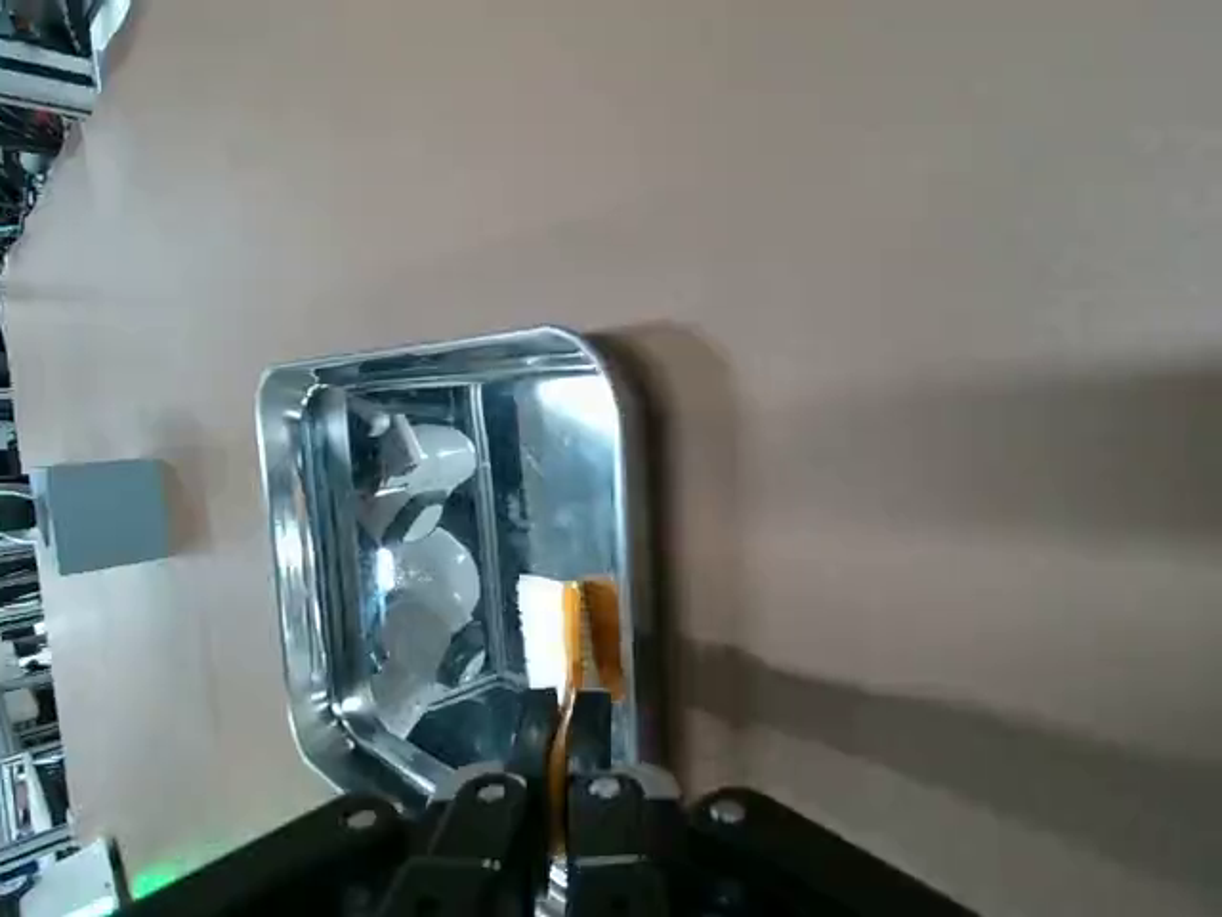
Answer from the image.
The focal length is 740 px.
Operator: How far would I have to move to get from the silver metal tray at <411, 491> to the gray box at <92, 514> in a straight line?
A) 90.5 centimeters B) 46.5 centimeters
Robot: B)
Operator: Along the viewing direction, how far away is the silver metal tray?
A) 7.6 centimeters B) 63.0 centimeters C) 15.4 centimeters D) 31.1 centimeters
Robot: D)
